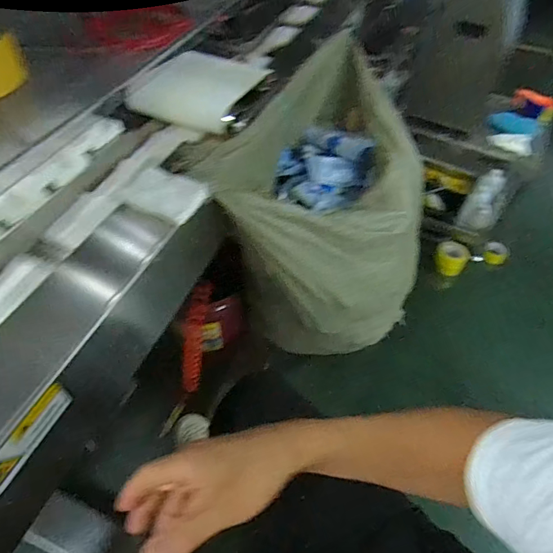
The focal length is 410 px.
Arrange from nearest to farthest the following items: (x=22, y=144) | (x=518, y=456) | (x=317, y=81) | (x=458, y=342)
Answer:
(x=518, y=456) < (x=22, y=144) < (x=317, y=81) < (x=458, y=342)

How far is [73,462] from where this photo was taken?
0.854 m

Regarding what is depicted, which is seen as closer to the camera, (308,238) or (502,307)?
(308,238)

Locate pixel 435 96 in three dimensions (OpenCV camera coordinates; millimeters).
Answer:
(615, -696, 1573)

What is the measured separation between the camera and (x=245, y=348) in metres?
1.343

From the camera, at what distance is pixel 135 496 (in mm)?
372

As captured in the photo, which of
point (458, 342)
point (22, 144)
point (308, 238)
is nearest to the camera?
point (22, 144)

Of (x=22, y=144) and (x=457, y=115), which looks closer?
(x=22, y=144)

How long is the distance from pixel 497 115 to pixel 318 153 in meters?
0.932

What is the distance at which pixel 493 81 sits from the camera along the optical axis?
4.723ft

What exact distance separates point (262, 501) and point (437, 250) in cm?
169.1

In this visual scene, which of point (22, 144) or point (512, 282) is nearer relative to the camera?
point (22, 144)

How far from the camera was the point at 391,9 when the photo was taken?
1566mm

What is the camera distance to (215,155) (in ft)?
2.232

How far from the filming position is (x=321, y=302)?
2.887 feet

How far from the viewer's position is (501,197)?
1.722 metres

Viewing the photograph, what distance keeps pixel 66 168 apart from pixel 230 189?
24.9cm

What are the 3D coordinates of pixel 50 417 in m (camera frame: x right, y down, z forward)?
(-0.241, 0.151, 0.435)

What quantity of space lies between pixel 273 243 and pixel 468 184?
1.627 m

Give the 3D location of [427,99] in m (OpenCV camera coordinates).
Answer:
(0.595, -0.700, 1.608)

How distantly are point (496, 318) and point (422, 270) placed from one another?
1.299 ft

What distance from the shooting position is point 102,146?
672 millimetres

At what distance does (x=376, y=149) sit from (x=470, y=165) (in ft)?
4.008
